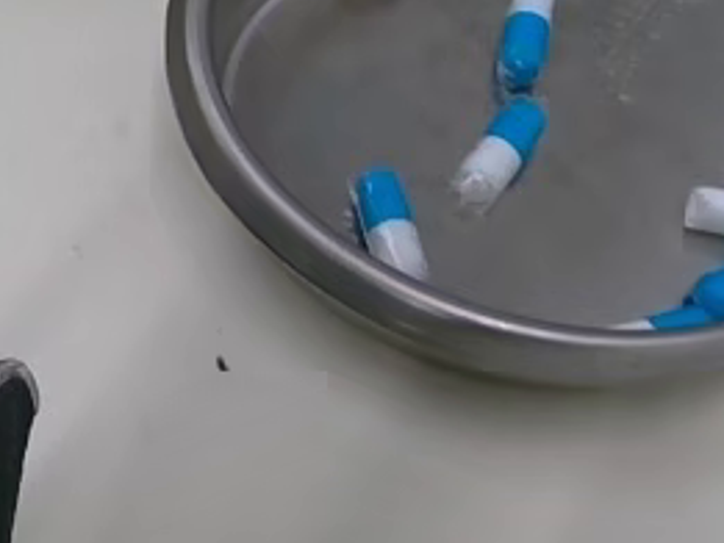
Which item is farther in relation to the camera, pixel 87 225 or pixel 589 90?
pixel 589 90

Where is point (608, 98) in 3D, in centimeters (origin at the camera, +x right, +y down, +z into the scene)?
(4.2, -2.9, 18.7)

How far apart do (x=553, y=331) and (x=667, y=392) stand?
3.1cm

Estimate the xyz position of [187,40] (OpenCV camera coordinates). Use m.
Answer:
(-0.025, -0.033, 0.155)

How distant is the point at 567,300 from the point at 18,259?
0.084 metres

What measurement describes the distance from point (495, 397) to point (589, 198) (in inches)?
1.57

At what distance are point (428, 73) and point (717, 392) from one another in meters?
0.070

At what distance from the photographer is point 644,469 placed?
15.4 centimetres

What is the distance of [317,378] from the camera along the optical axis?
157mm

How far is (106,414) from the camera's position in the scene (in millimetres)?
151

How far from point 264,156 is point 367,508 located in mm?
59

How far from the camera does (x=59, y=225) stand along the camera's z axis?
0.540 feet

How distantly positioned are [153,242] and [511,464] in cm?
6.3

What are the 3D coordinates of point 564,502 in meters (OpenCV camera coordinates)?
(0.028, 0.033, 0.151)

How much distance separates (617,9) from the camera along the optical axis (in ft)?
0.646

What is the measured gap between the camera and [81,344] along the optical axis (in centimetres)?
15.6

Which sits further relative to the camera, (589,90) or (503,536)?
(589,90)

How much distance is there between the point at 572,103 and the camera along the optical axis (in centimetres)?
18.6

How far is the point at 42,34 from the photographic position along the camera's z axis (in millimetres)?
181

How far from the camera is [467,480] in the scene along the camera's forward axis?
0.497ft

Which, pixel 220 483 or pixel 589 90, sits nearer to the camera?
pixel 220 483
